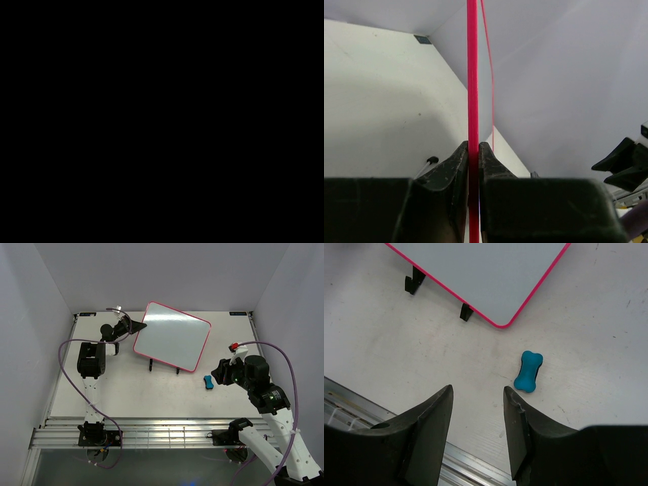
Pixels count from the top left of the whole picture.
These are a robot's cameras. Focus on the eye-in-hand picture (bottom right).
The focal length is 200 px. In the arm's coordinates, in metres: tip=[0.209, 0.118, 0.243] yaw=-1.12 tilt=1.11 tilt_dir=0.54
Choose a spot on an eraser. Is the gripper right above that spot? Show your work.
Eraser: at (528, 371)
Spot straight below the gripper: (506, 401)
Gap right in the image ≈ 0.043 m
Gap up in the image ≈ 0.052 m
Image right, in the arm's axes = (cos(yaw), sin(yaw)) = (cos(-1.12), sin(-1.12)) = (0.436, -0.900)
Image up, in the arm's axes = (-sin(yaw), cos(yaw)) = (0.900, 0.436)
Move = gap right × image right + gap up × image up = 0.043 × (0.436, -0.900) + 0.052 × (0.900, 0.436) = (0.066, -0.016) m
Target = tip + move = (0.209, 0.118) + (0.066, -0.016) = (0.275, 0.102) m
Length of the move = √(0.066² + (-0.016)²) = 0.068 m
Lined up (within 0.02 m)? 0.068 ≥ 0.02, so no
